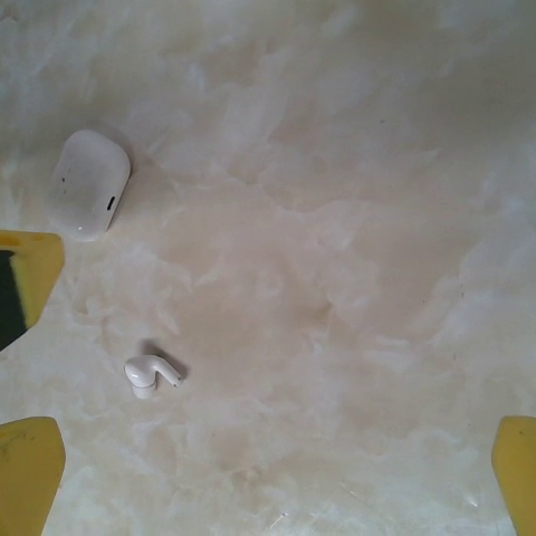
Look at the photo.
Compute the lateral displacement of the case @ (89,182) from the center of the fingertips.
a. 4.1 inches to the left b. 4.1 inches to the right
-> a
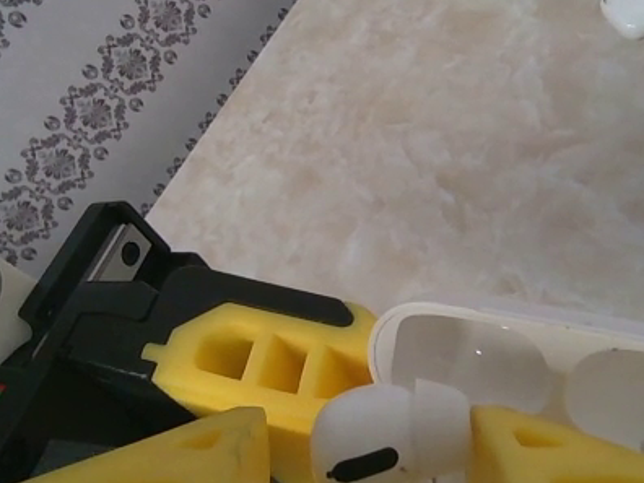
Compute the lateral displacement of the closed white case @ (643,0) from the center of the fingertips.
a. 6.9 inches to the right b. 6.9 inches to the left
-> a
